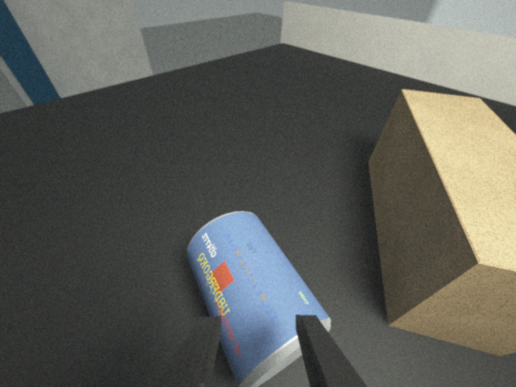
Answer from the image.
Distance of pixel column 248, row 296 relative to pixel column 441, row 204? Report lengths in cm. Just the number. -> 15
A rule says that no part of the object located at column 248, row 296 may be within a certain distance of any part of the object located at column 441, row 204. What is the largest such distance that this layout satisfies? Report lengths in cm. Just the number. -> 6
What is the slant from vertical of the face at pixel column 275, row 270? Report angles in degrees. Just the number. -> 69
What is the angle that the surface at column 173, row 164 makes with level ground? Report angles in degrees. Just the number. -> 0
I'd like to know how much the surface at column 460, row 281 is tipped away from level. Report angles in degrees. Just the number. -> 90
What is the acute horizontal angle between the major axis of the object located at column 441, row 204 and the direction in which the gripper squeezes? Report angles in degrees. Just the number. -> 75
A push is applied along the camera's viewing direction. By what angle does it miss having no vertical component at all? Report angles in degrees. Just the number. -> 46
